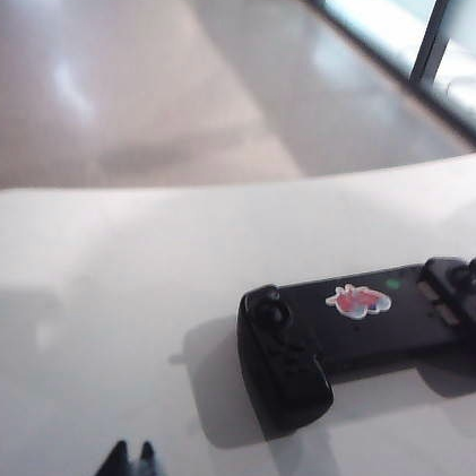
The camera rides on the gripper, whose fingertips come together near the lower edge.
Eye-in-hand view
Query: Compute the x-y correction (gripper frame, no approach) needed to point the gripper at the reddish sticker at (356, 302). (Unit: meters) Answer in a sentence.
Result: To line the gripper up with the reddish sticker at (356, 302) in its own frame, it should move 0.147 meters right and 0.153 meters down.
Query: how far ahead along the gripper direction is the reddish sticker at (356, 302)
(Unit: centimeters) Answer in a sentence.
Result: To be level with the reddish sticker at (356, 302), the gripper must still advance 27.9 centimeters.
